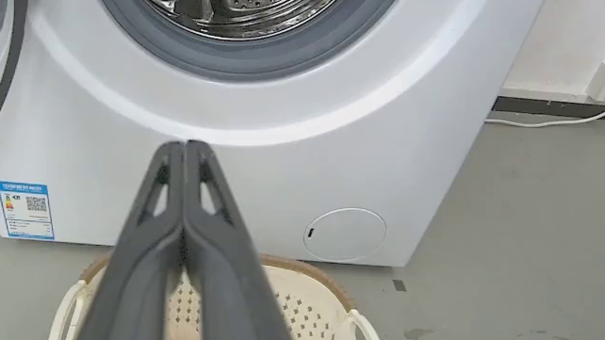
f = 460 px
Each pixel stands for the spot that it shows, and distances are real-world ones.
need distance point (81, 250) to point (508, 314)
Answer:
Measured point to point, point (81, 250) and point (508, 314) are 640 millimeters apart.
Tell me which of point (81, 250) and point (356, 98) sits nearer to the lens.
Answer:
From the camera's viewpoint, the closer of point (81, 250) and point (356, 98) is point (356, 98).
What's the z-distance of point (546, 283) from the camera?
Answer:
In this image, the depth of point (546, 283) is roughly 840 millimeters.
